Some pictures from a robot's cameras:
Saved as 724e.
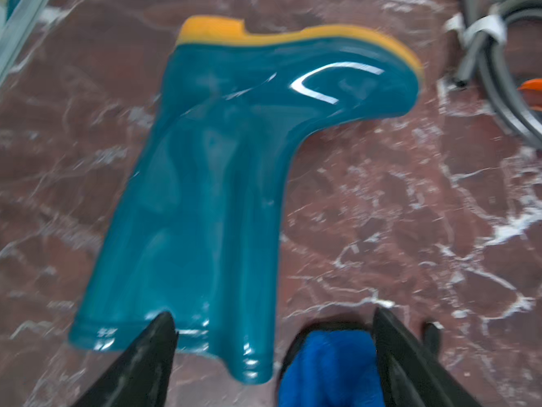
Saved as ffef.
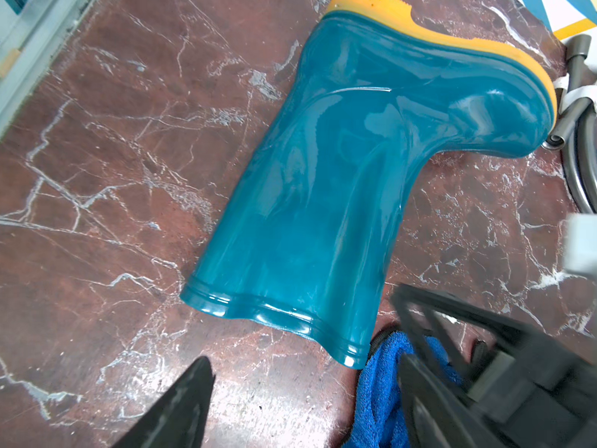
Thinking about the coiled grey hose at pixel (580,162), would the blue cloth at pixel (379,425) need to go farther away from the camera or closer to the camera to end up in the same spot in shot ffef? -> farther
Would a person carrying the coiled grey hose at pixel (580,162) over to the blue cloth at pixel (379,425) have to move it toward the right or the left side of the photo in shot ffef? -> left
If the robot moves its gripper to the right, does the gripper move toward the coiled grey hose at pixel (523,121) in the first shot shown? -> yes
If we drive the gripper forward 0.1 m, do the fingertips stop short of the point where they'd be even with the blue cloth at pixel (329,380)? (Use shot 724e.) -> no
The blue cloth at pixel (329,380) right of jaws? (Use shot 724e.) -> yes
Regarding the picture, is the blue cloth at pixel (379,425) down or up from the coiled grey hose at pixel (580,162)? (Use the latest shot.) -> down
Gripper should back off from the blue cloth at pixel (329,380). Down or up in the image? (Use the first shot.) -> up
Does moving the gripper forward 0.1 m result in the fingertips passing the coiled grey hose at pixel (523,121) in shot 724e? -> no
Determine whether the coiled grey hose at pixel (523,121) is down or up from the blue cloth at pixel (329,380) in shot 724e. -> up
